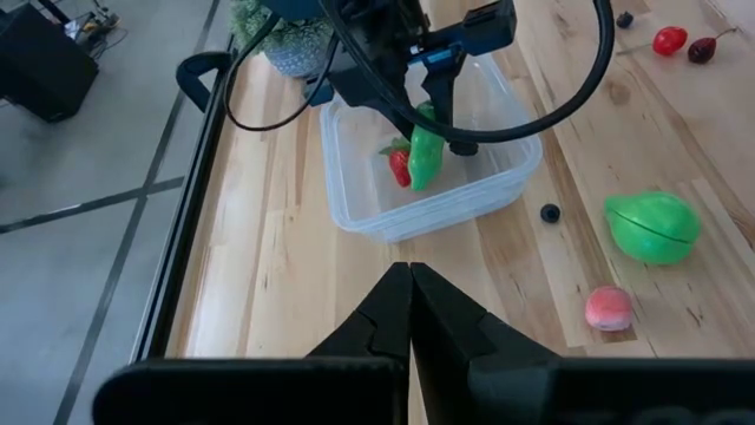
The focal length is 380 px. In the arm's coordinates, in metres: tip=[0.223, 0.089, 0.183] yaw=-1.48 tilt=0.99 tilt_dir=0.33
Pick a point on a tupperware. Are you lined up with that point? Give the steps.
Tupperware: at (496, 177)
Where the gripper would land if it went straight down: (492, 394)
Error right in the picture ≈ 0.031 m
Error up in the picture ≈ 0.134 m
Picture right, in the arm's axes = (cos(yaw), sin(yaw)) = (cos(-1.48), sin(-1.48)) = (0.091, -0.996)
Picture up, in the arm's axes = (-sin(yaw), cos(yaw)) = (0.996, 0.091)
Move = error right × picture right + error up × picture up = 0.031 × (0.091, -0.996) + 0.134 × (0.996, 0.091) = (0.136, -0.019) m
Target = tip + move = (0.223, 0.089) + (0.136, -0.019) = (0.359, 0.070) m
Length of the move = √(0.136² + (-0.019)²) = 0.137 m
Lined up (within 0.02 m)? 0.137 ≥ 0.02, so no
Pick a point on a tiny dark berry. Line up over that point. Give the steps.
Tiny dark berry: at (551, 213)
Where the gripper would land if it went straight down: (492, 394)
Error right in the picture ≈ 0.068 m
Error up in the picture ≈ 0.131 m
Picture right, in the arm's axes = (cos(yaw), sin(yaw)) = (cos(-1.48), sin(-1.48)) = (0.091, -0.996)
Picture up, in the arm's axes = (-sin(yaw), cos(yaw)) = (0.996, 0.091)
Move = error right × picture right + error up × picture up = 0.068 × (0.091, -0.996) + 0.131 × (0.996, 0.091) = (0.137, -0.056) m
Target = tip + move = (0.223, 0.089) + (0.137, -0.056) = (0.360, 0.033) m
Length of the move = √(0.137² + (-0.056)²) = 0.148 m
Lined up to begin with (within 0.02 m)? 0.148 ≥ 0.02, so no
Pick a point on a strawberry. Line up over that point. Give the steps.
Strawberry: at (400, 163)
Where the gripper would land if it went straight down: (492, 394)
Error right in the picture ≈ -0.050 m
Error up in the picture ≈ 0.200 m
Picture right, in the arm's axes = (cos(yaw), sin(yaw)) = (cos(-1.48), sin(-1.48)) = (0.091, -0.996)
Picture up, in the arm's axes = (-sin(yaw), cos(yaw)) = (0.996, 0.091)
Move = error right × picture right + error up × picture up = -0.050 × (0.091, -0.996) + 0.200 × (0.996, 0.091) = (0.195, 0.068) m
Target = tip + move = (0.223, 0.089) + (0.195, 0.068) = (0.418, 0.157) m
Length of the move = √(0.195² + 0.068²) = 0.207 m
Lined up to begin with (within 0.02 m)? 0.207 ≥ 0.02, so no
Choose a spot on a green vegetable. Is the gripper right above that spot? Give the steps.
Green vegetable: at (425, 155)
Where the gripper would land if it went straight down: (492, 394)
Error right in the picture ≈ -0.022 m
Error up in the picture ≈ 0.186 m
Picture right, in the arm's axes = (cos(yaw), sin(yaw)) = (cos(-1.48), sin(-1.48)) = (0.091, -0.996)
Picture up, in the arm's axes = (-sin(yaw), cos(yaw)) = (0.996, 0.091)
Move = error right × picture right + error up × picture up = -0.022 × (0.091, -0.996) + 0.186 × (0.996, 0.091) = (0.183, 0.039) m
Target = tip + move = (0.223, 0.089) + (0.183, 0.039) = (0.406, 0.128) m
Length of the move = √(0.183² + 0.039²) = 0.187 m
Lined up (within 0.02 m)? 0.187 ≥ 0.02, so no
